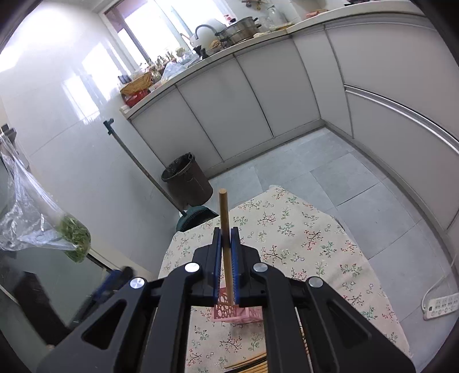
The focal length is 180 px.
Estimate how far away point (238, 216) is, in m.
0.564
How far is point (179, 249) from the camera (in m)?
0.593
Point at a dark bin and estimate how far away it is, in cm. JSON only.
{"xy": [187, 182], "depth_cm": 106.5}
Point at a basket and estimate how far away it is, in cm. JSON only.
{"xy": [223, 312], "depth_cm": 28.4}
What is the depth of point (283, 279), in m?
0.070
